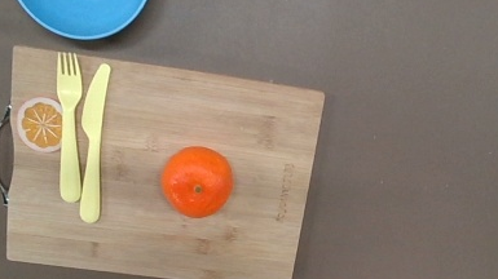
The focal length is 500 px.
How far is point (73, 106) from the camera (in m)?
0.52
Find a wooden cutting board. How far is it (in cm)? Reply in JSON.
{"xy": [164, 110], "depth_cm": 53.7}
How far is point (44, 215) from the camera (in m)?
0.56
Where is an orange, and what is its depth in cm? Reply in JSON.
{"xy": [197, 177], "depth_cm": 50.2}
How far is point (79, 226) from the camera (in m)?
0.56
